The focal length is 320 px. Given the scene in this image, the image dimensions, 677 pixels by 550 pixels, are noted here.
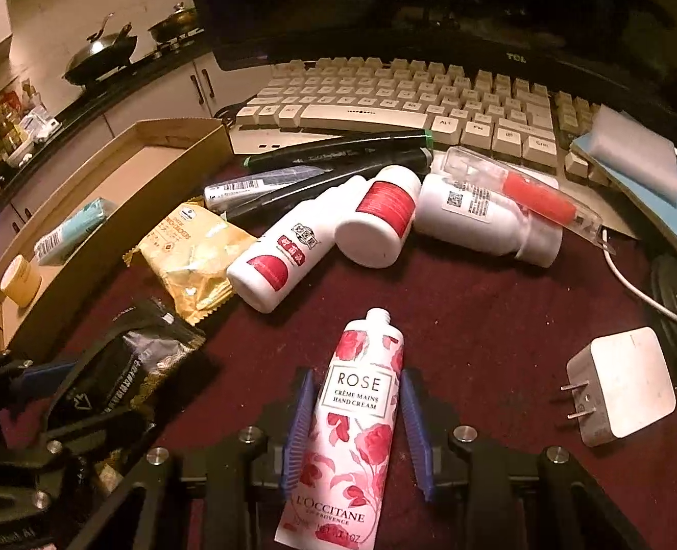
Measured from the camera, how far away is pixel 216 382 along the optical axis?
13.3 centimetres

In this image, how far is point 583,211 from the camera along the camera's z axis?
4.63 inches

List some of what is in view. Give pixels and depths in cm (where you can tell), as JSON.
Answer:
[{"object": "gold cracker packet", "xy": [187, 248], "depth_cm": 15.5}, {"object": "keyboard", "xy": [411, 100], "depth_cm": 22.5}, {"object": "black packet", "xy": [125, 366], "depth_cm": 11.1}, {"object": "rose hand cream tube", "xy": [355, 422], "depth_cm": 10.0}, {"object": "clear toothbrush case", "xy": [524, 192]}, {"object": "white plug adapter", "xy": [621, 391]}]

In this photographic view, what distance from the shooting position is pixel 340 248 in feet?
0.520

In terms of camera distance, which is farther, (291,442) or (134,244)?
(134,244)

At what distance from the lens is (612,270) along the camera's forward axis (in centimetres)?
13.5

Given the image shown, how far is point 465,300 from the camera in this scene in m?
0.142

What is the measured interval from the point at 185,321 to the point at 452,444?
0.391 ft

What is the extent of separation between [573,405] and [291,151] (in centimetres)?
23.5

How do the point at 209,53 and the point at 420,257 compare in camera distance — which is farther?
the point at 209,53

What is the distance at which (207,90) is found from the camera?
950 millimetres

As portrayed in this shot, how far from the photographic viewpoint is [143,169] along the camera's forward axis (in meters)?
0.289

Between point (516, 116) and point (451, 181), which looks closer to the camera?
point (451, 181)

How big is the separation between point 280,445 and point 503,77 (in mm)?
323

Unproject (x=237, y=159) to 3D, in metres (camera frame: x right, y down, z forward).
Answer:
(-0.089, -0.102, 0.255)

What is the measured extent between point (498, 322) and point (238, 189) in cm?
17.3

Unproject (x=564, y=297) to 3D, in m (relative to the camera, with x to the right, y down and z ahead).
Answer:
(0.118, 0.010, 0.133)

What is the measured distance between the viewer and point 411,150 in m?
0.199
